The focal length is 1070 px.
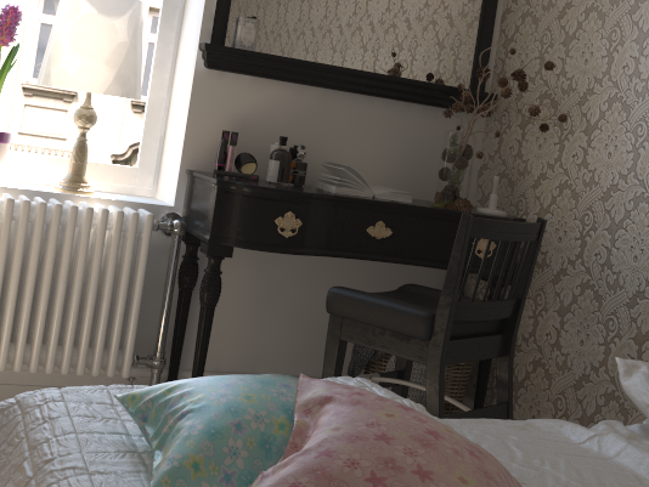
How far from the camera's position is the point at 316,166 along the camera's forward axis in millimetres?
3717

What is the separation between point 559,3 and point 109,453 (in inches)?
99.8

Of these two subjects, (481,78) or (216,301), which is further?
(481,78)

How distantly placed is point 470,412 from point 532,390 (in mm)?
640

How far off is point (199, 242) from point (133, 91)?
53cm

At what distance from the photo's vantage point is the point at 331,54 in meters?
3.67

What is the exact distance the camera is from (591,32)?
3.41 m

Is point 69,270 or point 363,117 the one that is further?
point 363,117

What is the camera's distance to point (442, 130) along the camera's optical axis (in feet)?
12.7

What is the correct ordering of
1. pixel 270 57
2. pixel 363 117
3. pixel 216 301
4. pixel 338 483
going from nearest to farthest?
pixel 338 483 < pixel 216 301 < pixel 270 57 < pixel 363 117

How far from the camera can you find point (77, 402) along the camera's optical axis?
1.80m

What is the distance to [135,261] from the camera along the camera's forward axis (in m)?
3.44

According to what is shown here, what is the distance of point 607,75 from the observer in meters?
3.32

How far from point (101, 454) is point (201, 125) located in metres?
2.08

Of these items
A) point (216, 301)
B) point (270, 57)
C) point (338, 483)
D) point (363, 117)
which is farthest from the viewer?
point (363, 117)

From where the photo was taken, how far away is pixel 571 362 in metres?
3.37

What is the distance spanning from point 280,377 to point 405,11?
2380mm

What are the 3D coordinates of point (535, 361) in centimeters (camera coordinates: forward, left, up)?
(355, -68, -38)

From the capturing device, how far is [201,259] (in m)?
3.61

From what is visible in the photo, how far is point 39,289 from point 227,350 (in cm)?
70

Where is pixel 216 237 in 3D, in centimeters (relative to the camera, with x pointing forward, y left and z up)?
(325, 32, 2)

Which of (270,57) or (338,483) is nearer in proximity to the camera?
(338,483)

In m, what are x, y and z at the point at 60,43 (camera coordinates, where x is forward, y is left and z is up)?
(3.32, 0.83, 0.63)
